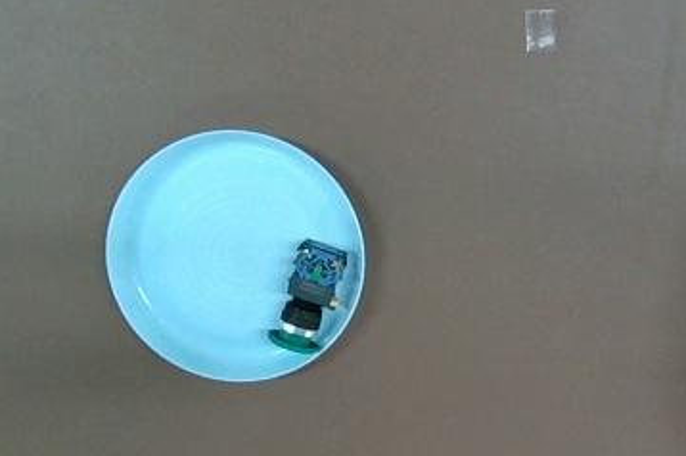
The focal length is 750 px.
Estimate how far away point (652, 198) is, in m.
0.560
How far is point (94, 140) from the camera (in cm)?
53.3
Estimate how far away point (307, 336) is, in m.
0.539
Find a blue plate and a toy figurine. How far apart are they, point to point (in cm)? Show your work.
Blue plate: pixel (209, 223), depth ~ 54.6 cm
Toy figurine: pixel (320, 265), depth ~ 52.9 cm
Gap in the image plane ~ 9.1 cm
Depth gap = 54.6 - 52.9 = 1.7 cm
Distance = sqrt(gap in the image plane**2 + depth gap**2) = sqrt(9.1**2 + 1.7**2) = 9.3 cm
